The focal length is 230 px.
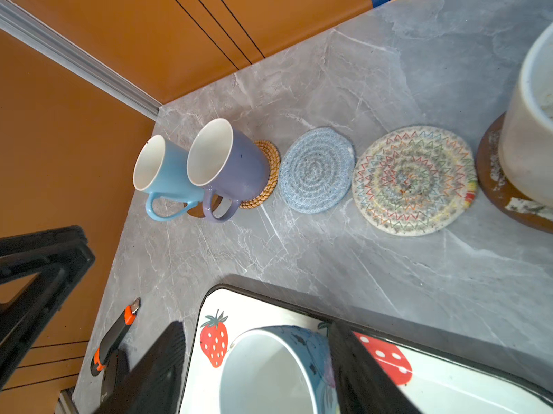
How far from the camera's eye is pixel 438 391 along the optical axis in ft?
0.626

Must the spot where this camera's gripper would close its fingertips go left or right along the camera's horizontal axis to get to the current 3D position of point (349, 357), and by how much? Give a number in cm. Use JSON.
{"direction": "right", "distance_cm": 3.1}

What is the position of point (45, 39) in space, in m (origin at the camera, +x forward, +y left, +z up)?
(0.468, 0.510, 0.347)

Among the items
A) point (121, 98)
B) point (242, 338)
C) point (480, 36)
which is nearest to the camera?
point (242, 338)

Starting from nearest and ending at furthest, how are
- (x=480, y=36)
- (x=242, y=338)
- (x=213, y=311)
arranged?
1. (x=242, y=338)
2. (x=480, y=36)
3. (x=213, y=311)

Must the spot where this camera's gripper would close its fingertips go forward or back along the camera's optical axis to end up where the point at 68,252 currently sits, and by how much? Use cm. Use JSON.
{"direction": "forward", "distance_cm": 2.4}

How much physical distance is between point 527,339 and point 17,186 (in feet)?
2.573

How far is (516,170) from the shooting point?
0.164 metres

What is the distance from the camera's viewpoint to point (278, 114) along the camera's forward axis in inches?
14.60

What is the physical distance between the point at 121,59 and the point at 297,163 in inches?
20.80

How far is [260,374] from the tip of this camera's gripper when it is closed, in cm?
14.3

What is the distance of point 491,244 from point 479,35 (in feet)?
0.643

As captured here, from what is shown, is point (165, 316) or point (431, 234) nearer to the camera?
point (431, 234)

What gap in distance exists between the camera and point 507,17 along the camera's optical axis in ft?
0.769

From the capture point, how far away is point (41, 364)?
0.503 metres

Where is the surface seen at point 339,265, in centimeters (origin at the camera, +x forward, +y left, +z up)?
(26.0, -6.7, -5.9)

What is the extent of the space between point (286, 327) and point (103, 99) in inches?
27.71

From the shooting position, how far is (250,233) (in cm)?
34.0

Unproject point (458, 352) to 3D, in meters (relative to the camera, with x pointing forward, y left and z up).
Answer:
(0.194, -0.140, -0.105)

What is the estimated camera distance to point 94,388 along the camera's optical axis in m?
0.459

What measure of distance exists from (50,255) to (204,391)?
11.09 inches

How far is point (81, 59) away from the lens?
0.520 m

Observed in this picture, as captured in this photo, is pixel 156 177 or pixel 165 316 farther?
pixel 165 316

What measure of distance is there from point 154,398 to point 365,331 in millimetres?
195

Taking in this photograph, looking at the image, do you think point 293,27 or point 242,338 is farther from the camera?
point 293,27

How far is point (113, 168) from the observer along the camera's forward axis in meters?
0.598

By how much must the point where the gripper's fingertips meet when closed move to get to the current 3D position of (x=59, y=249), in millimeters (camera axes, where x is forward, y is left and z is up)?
(22, 108, 27)
